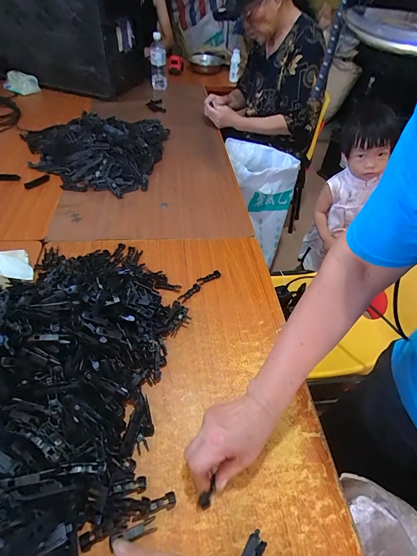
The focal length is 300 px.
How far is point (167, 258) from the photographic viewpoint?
666 millimetres

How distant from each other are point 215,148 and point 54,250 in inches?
28.91

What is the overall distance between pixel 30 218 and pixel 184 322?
48.7 centimetres

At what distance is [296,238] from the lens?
68.77 inches

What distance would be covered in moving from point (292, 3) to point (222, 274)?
44.19 inches

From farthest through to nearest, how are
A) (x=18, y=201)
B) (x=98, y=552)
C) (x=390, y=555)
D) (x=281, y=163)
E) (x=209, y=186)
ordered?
(x=281, y=163), (x=209, y=186), (x=18, y=201), (x=390, y=555), (x=98, y=552)

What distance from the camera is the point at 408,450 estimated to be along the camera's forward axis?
47.9cm

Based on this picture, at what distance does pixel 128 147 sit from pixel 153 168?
9.6 centimetres

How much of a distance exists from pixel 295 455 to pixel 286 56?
1283 mm

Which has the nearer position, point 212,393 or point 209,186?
point 212,393

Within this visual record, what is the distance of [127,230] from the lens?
0.756m

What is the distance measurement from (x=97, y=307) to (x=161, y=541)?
0.319 m

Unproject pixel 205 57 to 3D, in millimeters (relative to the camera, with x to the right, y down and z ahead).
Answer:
(-17, -1349, 1822)

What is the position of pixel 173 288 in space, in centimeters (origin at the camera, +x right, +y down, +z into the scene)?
(-7.1, 2.2, 61.7)

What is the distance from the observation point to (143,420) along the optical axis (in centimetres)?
43.3

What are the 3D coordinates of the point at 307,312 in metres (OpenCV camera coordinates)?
(0.125, 0.043, 0.379)

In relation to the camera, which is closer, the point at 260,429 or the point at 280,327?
the point at 260,429

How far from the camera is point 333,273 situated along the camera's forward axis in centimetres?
36.9

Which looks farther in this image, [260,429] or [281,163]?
[281,163]

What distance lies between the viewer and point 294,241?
1.747 meters

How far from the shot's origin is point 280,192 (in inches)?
47.10

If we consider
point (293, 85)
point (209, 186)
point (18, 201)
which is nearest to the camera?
point (18, 201)

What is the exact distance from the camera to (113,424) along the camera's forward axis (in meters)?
0.438
